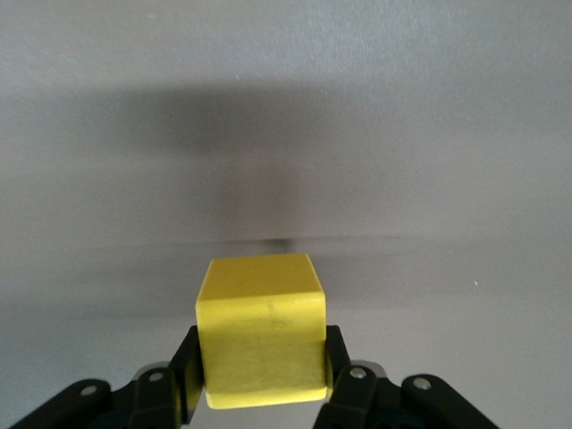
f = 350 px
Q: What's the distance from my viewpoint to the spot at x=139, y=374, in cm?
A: The camera is 11.6cm from the spot at x=139, y=374.
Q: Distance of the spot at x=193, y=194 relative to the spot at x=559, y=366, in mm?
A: Estimated: 259mm.
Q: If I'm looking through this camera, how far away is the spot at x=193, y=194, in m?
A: That's 0.186m.
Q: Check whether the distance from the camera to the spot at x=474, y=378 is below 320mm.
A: yes
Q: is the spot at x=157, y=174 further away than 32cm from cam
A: no
